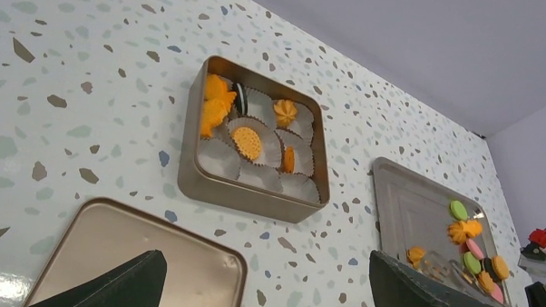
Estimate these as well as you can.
The tray @ (109, 232) closer than 10 cm to the fingertips? Answer yes or no. no
